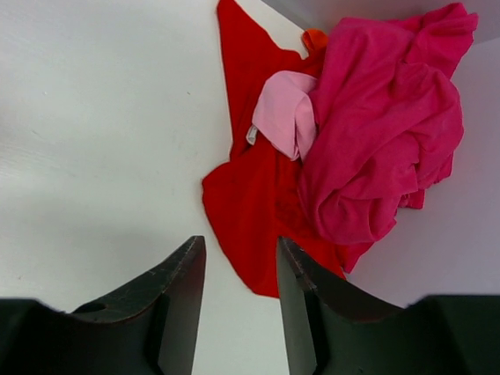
object width the pale pink cloth located at (283, 115): 7.4 cm
viewer distance to the pale pink cloth located at (283, 115): 39.5 cm
